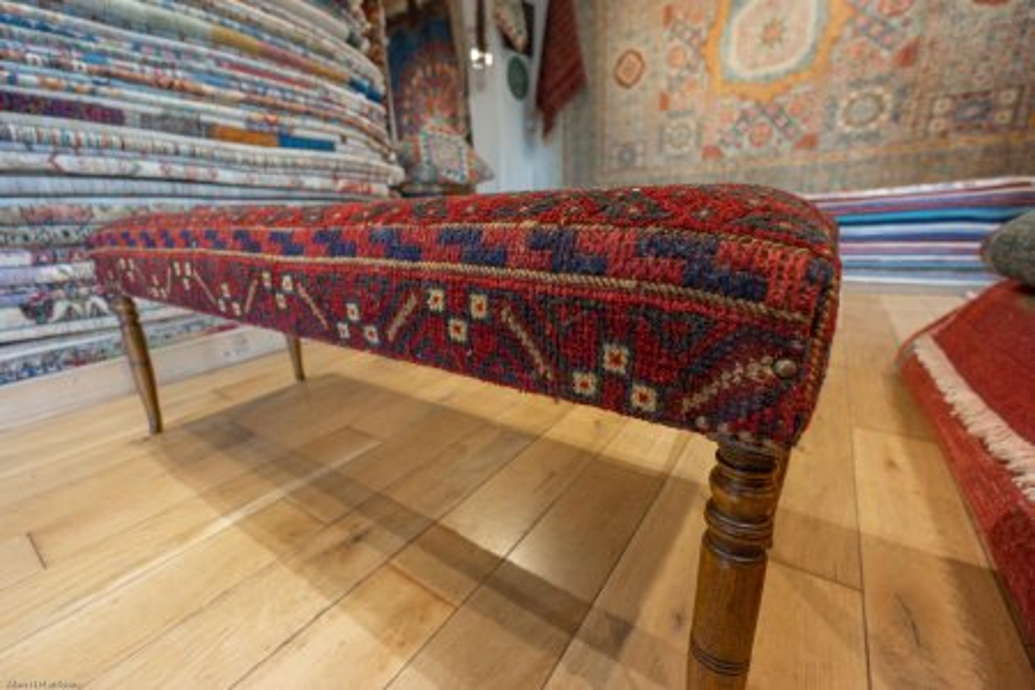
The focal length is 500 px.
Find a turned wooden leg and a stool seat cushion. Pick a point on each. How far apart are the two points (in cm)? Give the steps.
Turned wooden leg: at (139, 357), depth ≈ 119.0 cm
Stool seat cushion: at (534, 290), depth ≈ 51.0 cm
Offset in the image plane ≈ 92.5 cm
Depth offset = 119.0 − 51.0 = 68.0 cm
Total distance = √(offset in the image plane² + depth offset²) = √(92.5² + 68.0²) = 114.8 cm
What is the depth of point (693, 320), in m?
0.45
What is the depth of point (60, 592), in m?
0.80
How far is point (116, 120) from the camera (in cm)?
139.6
